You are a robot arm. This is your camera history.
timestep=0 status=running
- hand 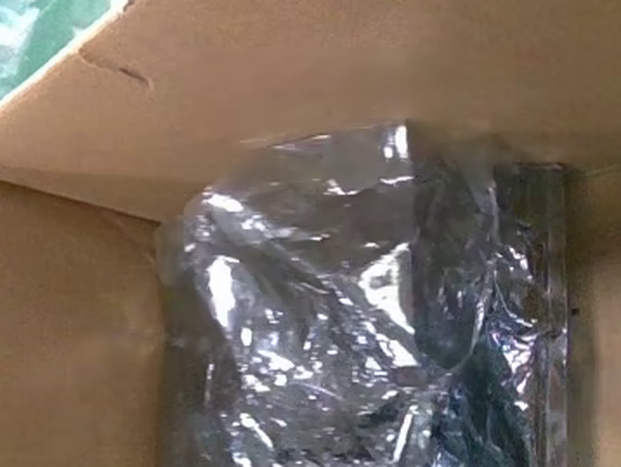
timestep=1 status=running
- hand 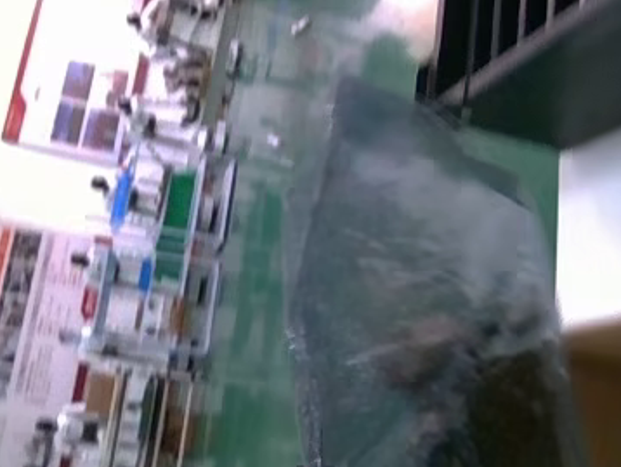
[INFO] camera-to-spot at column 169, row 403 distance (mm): 6443
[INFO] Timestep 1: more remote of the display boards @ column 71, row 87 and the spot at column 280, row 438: display boards @ column 71, row 87
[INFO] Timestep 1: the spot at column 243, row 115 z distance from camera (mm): 7047
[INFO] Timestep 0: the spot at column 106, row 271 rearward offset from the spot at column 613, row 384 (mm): 72
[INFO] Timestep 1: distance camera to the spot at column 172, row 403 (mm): 6447
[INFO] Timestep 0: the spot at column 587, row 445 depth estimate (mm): 214
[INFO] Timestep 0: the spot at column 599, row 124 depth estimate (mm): 200
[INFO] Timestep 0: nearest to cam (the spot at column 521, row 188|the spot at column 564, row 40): spot at column 564, row 40
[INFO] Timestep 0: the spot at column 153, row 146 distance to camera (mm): 228
